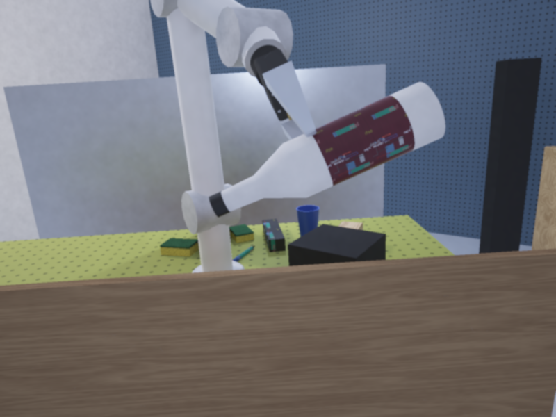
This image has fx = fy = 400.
Along the depth axis, the sponge at 241,233 lies beyond the bottle at 342,149 by 70.8 cm.
Of the two, the cup at 307,218 and the surface at 436,137, the farther is the cup at 307,218.
The scene depth at the surface at 243,345 is 64.1 cm.
Between the surface at 128,183 and the surface at 273,231, the one that lies farther from the camera is the surface at 128,183.
The camera is separated from the box at 274,235 by 111.7 cm.
